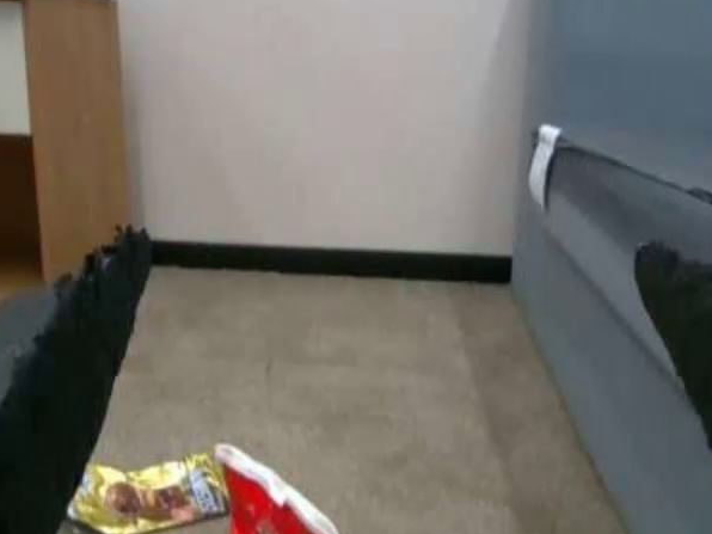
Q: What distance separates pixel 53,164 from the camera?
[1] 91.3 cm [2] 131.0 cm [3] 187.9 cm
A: [1] 91.3 cm
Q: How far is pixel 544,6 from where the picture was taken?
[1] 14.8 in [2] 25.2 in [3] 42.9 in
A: [3] 42.9 in
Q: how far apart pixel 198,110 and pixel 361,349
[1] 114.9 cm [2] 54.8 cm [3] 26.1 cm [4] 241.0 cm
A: [2] 54.8 cm
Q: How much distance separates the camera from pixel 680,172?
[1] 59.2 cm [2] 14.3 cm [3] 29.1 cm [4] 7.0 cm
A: [1] 59.2 cm
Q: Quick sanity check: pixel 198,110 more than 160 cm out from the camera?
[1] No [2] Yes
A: [1] No
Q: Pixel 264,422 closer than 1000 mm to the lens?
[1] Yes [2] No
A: [1] Yes
